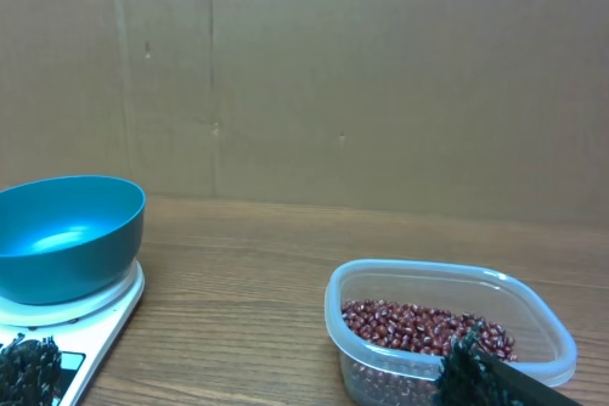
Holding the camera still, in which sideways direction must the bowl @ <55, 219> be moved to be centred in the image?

right

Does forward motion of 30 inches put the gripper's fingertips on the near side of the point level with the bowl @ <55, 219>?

no

